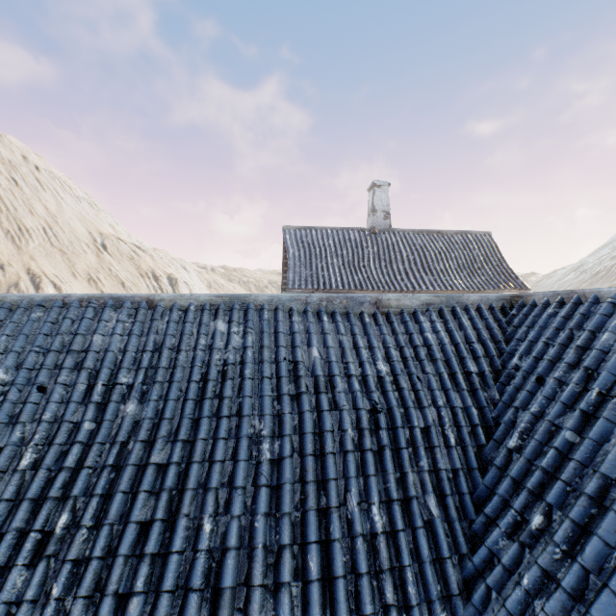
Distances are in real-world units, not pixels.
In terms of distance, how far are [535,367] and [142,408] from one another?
4142 millimetres

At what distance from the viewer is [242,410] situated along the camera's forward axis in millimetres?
3131

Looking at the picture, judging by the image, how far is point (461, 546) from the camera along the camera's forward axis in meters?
2.61

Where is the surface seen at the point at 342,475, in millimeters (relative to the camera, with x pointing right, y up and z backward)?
(319, -1567, -2873)

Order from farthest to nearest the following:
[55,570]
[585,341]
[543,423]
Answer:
[585,341] > [543,423] > [55,570]

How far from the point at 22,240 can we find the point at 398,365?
2697 inches

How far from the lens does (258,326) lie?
3.79m

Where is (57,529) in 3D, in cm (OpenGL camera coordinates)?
(-197, -174, -242)

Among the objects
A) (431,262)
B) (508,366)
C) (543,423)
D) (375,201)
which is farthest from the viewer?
(375,201)

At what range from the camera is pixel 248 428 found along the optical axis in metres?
3.04

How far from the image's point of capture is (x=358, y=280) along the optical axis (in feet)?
40.2

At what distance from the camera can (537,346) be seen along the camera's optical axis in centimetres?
344

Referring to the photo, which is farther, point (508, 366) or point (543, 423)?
point (508, 366)

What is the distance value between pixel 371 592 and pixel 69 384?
3332mm

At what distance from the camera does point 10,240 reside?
161ft

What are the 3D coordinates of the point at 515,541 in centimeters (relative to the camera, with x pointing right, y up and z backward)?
(163, -183, -242)

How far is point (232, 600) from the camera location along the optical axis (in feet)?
7.41

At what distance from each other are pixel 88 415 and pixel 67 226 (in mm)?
77377

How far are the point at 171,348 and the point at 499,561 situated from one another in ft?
11.7

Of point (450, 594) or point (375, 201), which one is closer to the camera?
point (450, 594)

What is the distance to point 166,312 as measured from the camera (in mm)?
3791

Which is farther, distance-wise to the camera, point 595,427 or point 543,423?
point 543,423

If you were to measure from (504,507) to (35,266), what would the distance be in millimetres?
64080
